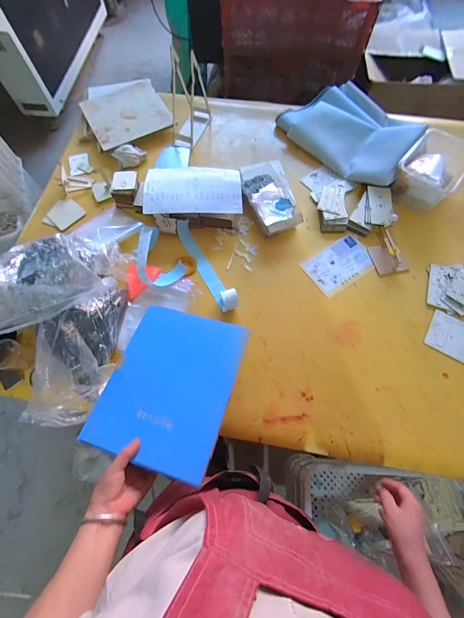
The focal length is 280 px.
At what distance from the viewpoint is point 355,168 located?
3.248 ft

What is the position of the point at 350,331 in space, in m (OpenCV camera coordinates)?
(0.323, 0.061, 0.776)

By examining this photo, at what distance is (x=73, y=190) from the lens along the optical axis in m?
0.991

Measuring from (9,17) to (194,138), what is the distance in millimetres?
1614

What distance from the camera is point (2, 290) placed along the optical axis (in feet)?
2.173

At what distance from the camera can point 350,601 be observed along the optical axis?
22.1 cm

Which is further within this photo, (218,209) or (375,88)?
(375,88)

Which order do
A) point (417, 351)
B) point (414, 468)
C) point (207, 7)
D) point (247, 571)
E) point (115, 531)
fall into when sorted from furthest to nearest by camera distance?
point (207, 7) > point (417, 351) > point (414, 468) > point (115, 531) > point (247, 571)

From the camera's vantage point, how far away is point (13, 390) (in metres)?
0.751

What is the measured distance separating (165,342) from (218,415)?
0.193 m

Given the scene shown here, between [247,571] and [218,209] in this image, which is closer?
[247,571]

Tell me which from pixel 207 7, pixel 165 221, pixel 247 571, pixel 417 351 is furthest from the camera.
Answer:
pixel 207 7

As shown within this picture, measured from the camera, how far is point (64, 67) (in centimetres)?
204.3

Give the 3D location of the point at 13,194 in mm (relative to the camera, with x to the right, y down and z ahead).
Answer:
(-1124, -590, 1464)

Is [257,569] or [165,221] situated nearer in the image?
[257,569]

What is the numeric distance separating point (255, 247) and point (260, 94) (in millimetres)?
1142

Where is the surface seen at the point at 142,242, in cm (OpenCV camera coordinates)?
(-26.6, -19.9, 84.3)

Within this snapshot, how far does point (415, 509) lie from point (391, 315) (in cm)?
46.4

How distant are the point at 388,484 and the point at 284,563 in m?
0.466

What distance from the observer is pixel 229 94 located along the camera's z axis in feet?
4.940

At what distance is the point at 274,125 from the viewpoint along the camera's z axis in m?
1.109

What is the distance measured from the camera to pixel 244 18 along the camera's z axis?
125.5 cm

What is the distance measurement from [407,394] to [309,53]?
1593 mm
